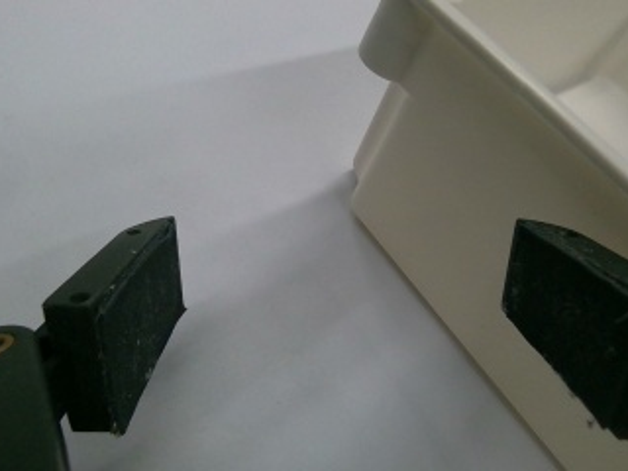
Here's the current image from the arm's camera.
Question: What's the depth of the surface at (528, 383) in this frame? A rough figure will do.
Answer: Around 0.14m

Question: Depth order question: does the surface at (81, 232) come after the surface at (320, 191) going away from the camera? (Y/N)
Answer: N

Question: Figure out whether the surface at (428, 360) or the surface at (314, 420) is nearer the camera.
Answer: The surface at (314, 420)

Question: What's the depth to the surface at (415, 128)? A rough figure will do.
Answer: Around 0.13m

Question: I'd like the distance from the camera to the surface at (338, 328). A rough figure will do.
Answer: Around 0.14m

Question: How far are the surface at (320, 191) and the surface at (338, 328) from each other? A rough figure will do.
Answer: Around 0.06m

